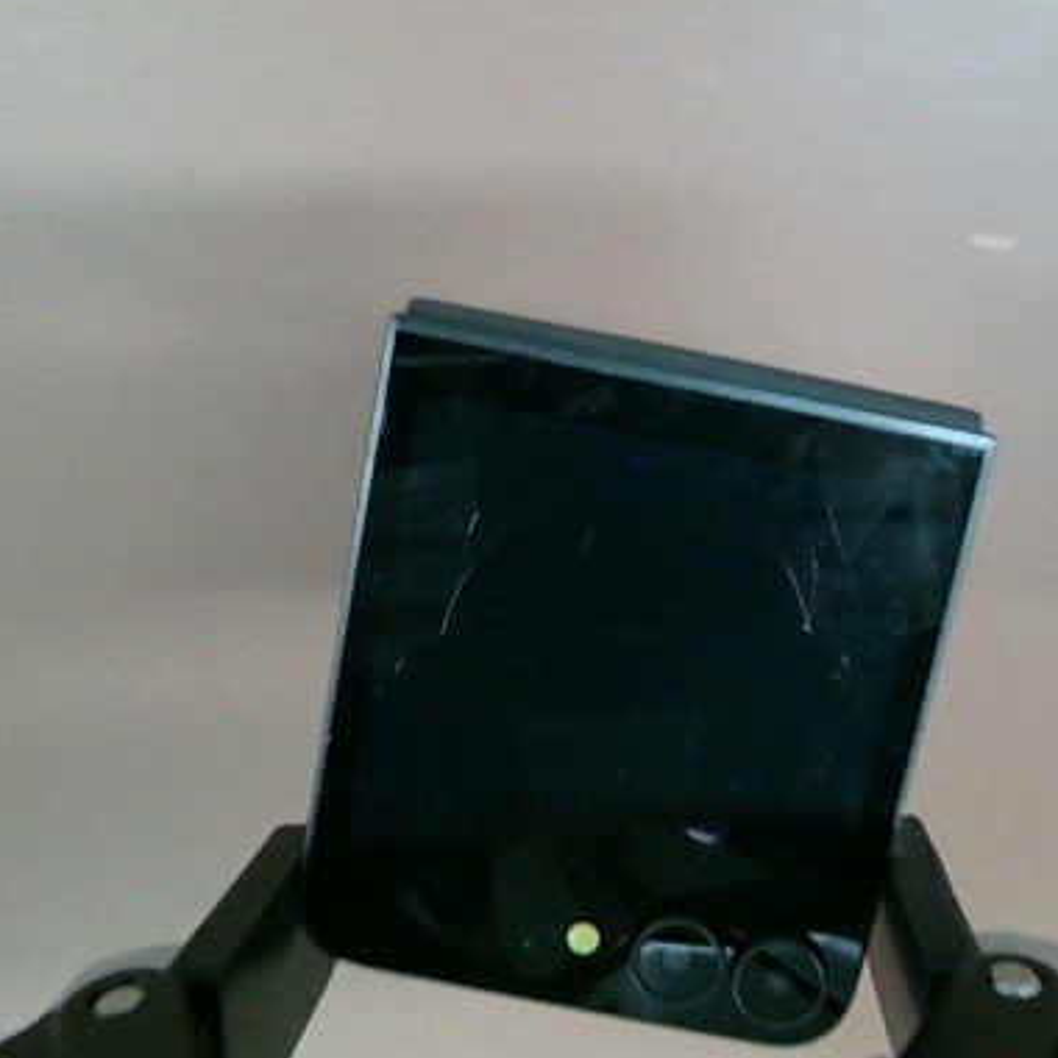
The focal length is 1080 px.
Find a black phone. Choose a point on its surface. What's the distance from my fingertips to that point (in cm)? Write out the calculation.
Where the fingertips would meet: at (598, 853), depth: about 16.4 cm
Black phone: at (652, 588), depth: about 12.8 cm
Ahead = object depth - fingertip depth = 12.8 - 16.4 = -3.6 cm
Right of the fingertips: about 0.9 cm
Down from the fingertips: about -4.5 cm
Total distance = sqrt(ahead^2 + right^2 + down^2) = sqrt((-3.6)^2 + 0.9^2 + (-4.5)^2) = 5.8 cm
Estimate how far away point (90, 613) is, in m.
0.36
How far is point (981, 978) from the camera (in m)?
0.11
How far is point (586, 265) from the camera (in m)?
0.32
